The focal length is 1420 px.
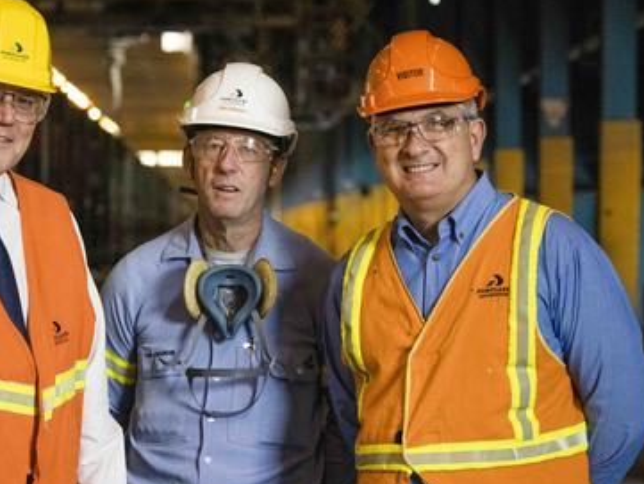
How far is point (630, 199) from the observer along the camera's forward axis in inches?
558

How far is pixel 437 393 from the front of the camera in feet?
10.7

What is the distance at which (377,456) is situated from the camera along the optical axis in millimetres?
3324

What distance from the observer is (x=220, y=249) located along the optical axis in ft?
12.9

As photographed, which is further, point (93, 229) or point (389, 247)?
point (93, 229)

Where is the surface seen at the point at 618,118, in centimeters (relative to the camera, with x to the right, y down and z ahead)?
(288, -120, 1398)

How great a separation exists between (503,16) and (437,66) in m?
14.7

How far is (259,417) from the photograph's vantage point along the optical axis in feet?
12.2

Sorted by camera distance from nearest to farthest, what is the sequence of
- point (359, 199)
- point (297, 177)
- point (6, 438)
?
point (6, 438) < point (359, 199) < point (297, 177)

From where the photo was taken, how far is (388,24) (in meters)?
26.1

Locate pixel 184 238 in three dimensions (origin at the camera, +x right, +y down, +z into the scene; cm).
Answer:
(-38, -1, 395)

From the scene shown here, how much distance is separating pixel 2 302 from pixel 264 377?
0.93m

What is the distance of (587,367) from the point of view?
3295mm

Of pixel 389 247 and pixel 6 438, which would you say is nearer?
pixel 6 438

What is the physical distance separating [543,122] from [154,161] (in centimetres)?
2880

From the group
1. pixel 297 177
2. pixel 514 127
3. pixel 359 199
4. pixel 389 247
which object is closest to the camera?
pixel 389 247

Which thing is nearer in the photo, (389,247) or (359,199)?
(389,247)

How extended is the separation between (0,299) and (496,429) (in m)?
1.15

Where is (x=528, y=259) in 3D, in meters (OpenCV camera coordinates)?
(0.48, 0.04, 3.32)

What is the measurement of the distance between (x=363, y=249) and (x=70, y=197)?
14.0 metres

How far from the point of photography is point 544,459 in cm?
328

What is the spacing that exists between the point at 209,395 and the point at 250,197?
0.54 meters

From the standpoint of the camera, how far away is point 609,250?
14596 millimetres
